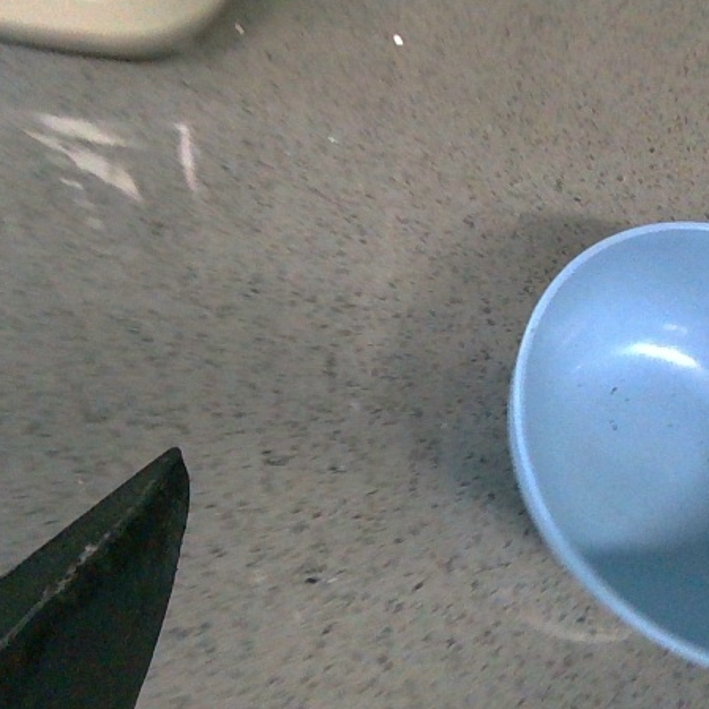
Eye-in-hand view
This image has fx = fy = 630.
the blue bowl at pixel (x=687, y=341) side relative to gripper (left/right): right
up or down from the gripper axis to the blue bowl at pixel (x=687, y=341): down
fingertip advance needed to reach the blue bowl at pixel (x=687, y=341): 12 cm
